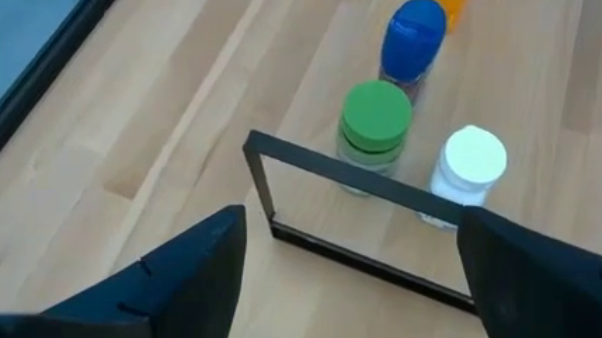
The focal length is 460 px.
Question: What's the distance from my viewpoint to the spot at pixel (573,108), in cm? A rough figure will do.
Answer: 44

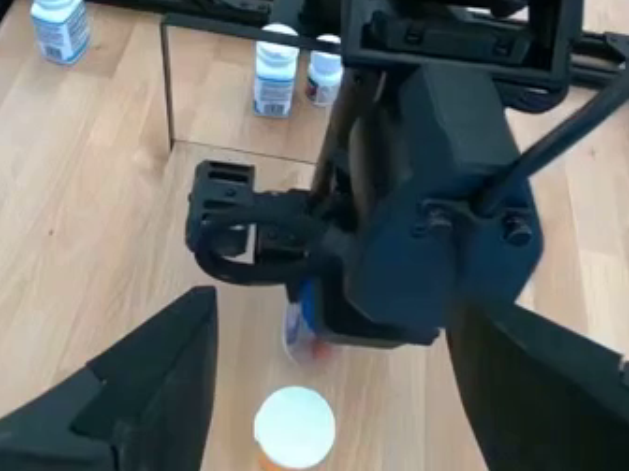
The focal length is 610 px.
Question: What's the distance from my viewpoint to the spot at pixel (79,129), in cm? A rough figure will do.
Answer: 57

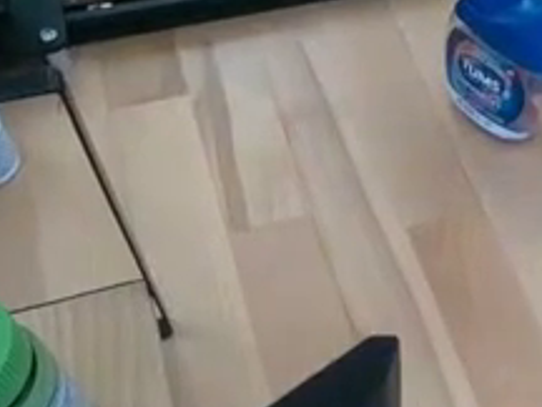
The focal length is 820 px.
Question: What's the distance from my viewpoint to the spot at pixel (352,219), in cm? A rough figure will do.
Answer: 47

